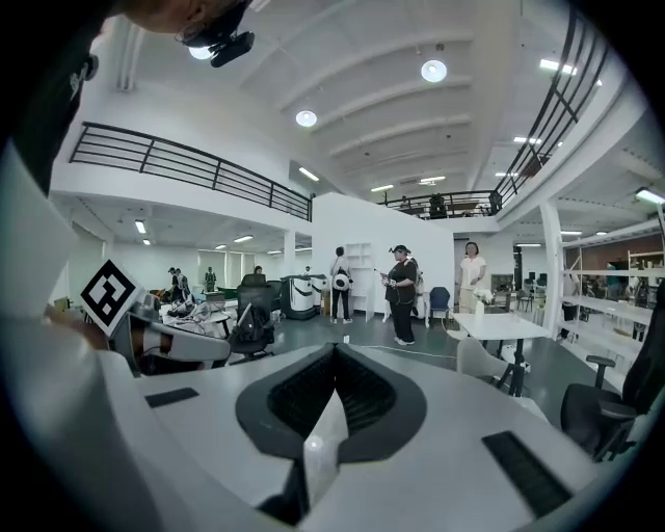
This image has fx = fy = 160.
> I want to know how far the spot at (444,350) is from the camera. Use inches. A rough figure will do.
78 in
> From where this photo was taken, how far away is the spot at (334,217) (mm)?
4590 mm
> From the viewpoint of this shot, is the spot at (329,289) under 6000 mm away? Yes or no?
Yes
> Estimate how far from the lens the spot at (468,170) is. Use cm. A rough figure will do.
536 cm
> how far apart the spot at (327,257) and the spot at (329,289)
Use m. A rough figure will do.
1.00 m
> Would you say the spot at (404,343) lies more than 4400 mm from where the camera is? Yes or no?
No
